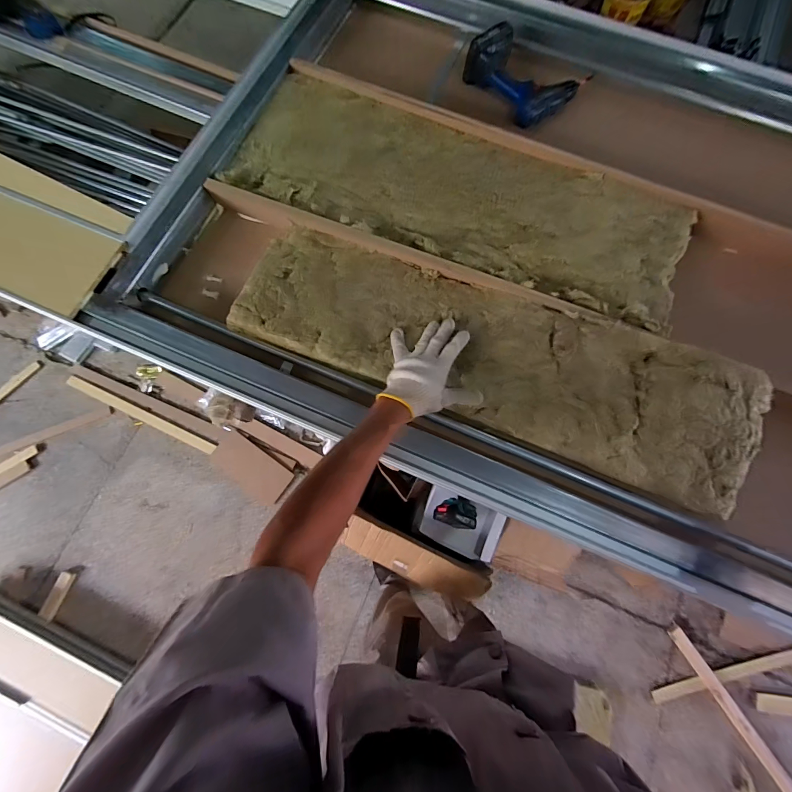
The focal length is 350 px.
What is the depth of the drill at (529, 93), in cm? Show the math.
Edge pixels: (470, 42), (567, 104)
Actual size: about 26.1 cm
Size in pixels = sqrt((567 - 470)^2 + (104 - 42)^2) = 115 px
Depth = focal length * actual size / size in pixels = 350 * 26.1 / 115 = 79.4 cm
